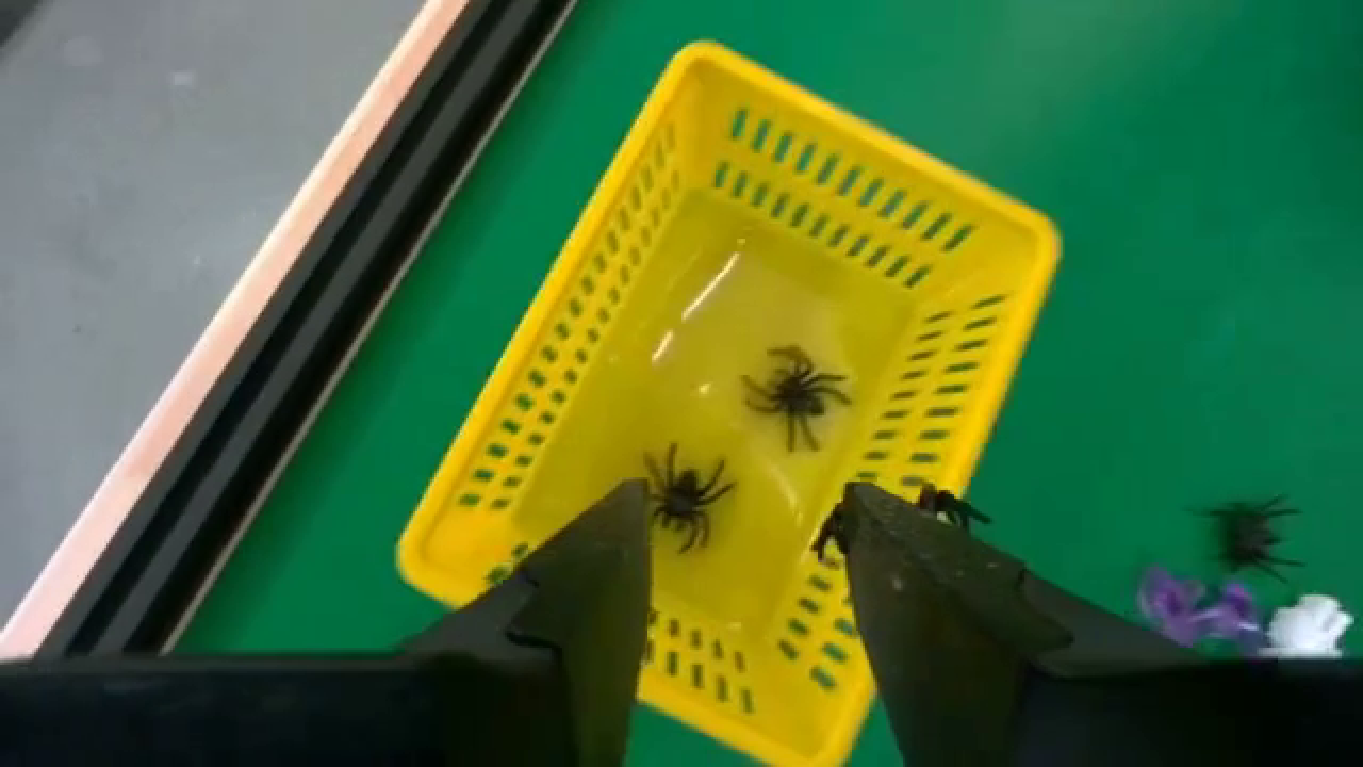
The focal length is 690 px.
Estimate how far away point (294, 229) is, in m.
0.21
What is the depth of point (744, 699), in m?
0.17
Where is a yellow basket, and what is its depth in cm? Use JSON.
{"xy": [778, 231], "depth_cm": 22.6}
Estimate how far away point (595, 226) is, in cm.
17.0
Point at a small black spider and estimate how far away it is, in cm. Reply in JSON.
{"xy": [1246, 535], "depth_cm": 23.0}
